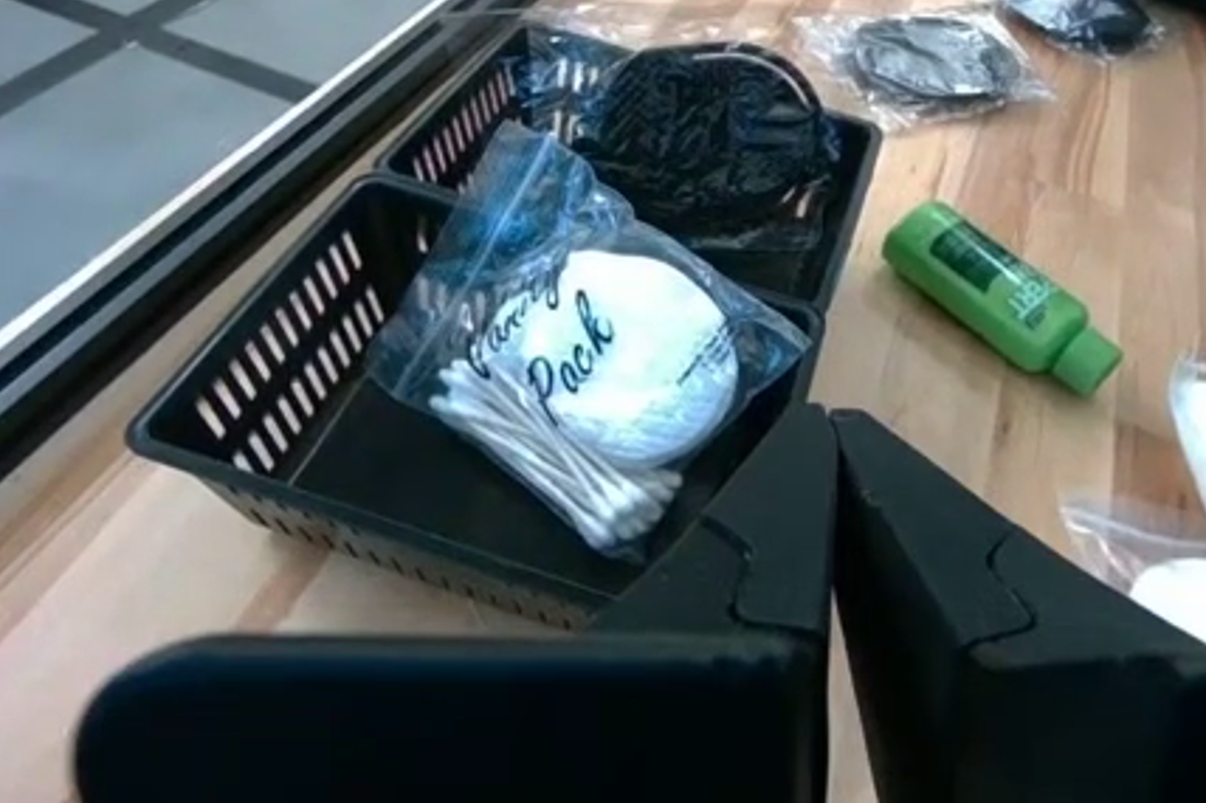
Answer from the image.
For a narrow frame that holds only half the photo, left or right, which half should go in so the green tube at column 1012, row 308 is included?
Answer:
Right
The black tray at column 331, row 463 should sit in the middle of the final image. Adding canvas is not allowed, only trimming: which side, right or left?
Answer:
Right
